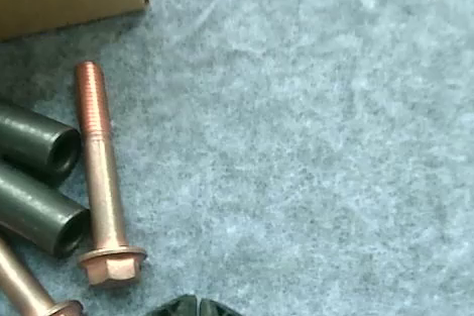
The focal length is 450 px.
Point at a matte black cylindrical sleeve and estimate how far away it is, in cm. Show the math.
Pixel: (30, 208)
Edge pixels: (13, 230), (41, 183)
Size in the image = sqrt((41 - 13)^2 + (230 - 183)^2) = 55 px
Real size: about 1.6 cm
Depth = focal length * real size / size in the image = 450 * 1.6 / 55 = 13.1 cm
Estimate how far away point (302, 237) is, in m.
0.14
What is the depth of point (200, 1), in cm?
15.5
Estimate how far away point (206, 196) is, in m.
0.14
